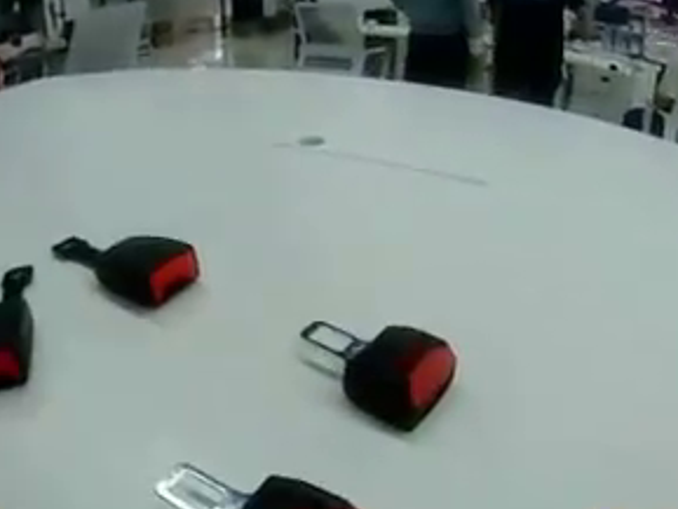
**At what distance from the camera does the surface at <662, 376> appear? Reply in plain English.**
Relative to the camera, the surface at <662, 376> sits at a depth of 29 cm.

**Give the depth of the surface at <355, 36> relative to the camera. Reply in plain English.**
The range from the camera to the surface at <355, 36> is 304 cm.

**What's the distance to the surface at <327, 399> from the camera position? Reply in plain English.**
Along the camera's viewing axis, the surface at <327, 399> is 27 cm out.

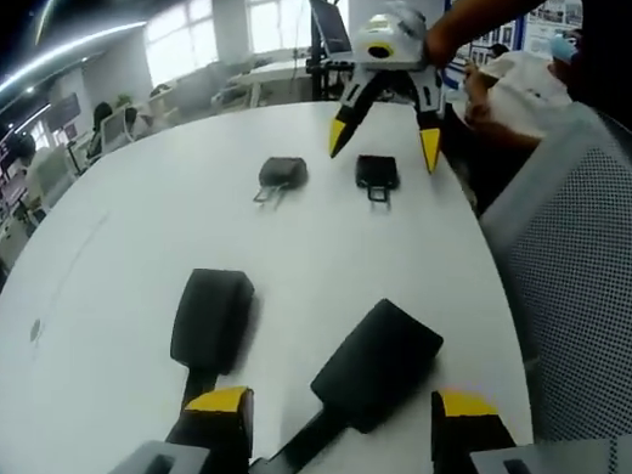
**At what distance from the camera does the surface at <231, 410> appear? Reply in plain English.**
Relative to the camera, the surface at <231, 410> sits at a depth of 8 cm.

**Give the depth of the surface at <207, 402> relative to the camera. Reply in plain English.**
The range from the camera to the surface at <207, 402> is 8 cm.

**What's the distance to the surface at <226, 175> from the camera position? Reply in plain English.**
Along the camera's viewing axis, the surface at <226, 175> is 36 cm out.

